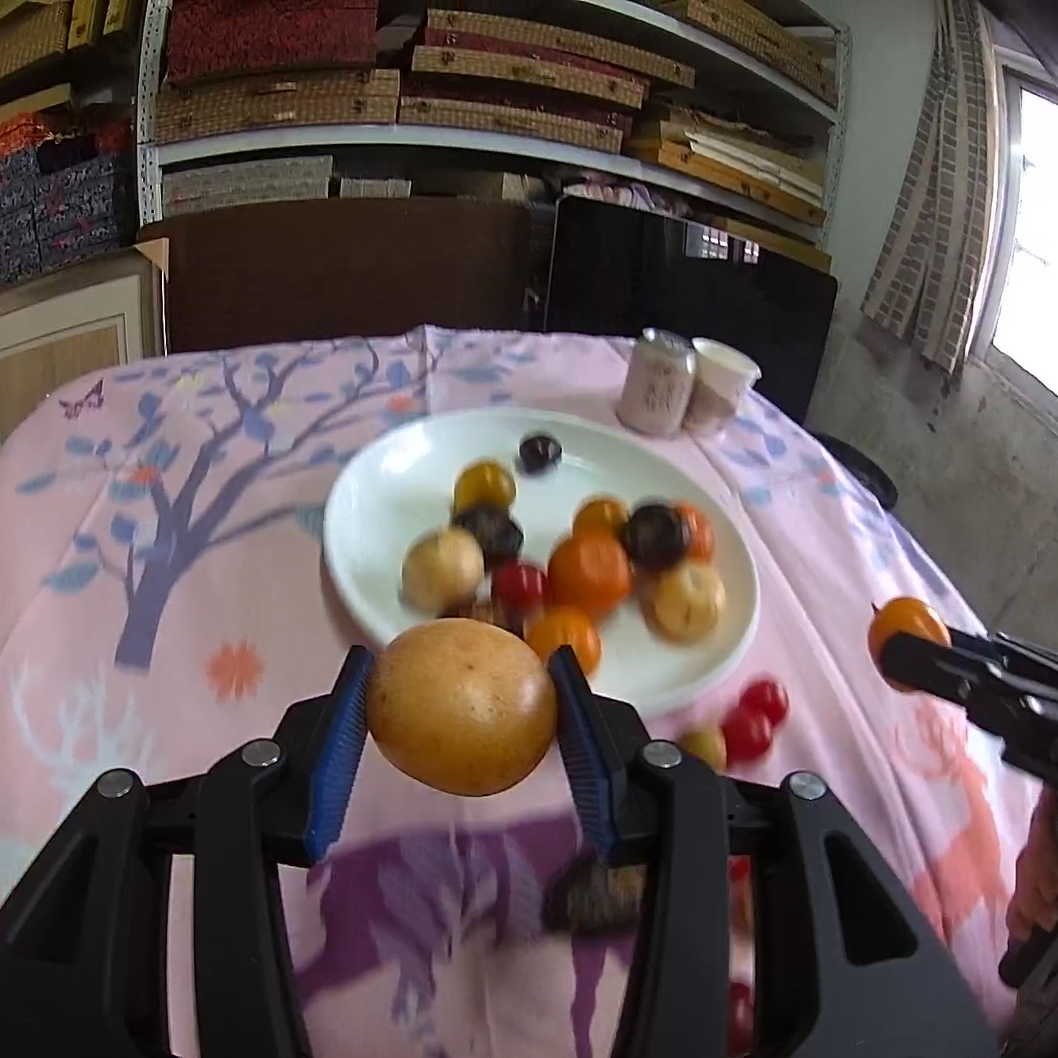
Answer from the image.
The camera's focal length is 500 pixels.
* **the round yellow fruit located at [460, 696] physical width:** 4.1 cm
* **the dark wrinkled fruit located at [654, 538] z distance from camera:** 25.1 cm
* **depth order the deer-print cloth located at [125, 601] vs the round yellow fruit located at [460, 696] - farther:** the deer-print cloth
